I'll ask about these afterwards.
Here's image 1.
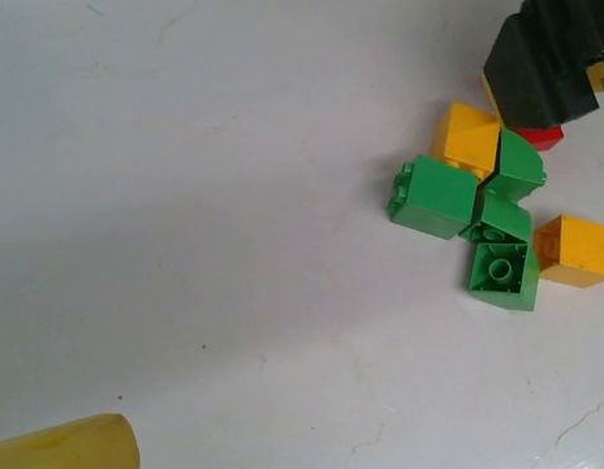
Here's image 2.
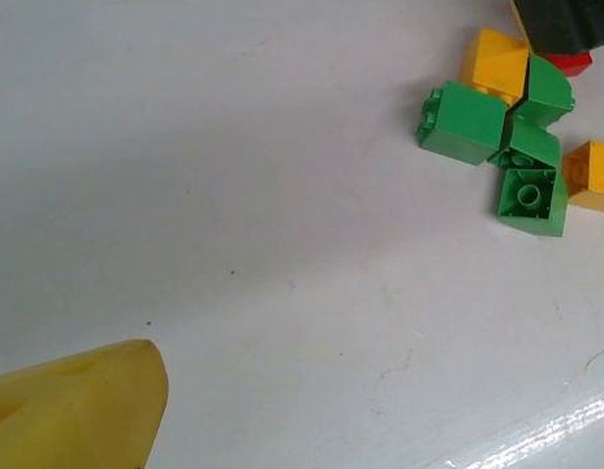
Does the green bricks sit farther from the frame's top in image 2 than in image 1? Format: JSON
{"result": "no"}

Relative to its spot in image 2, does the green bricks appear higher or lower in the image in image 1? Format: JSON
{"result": "lower"}

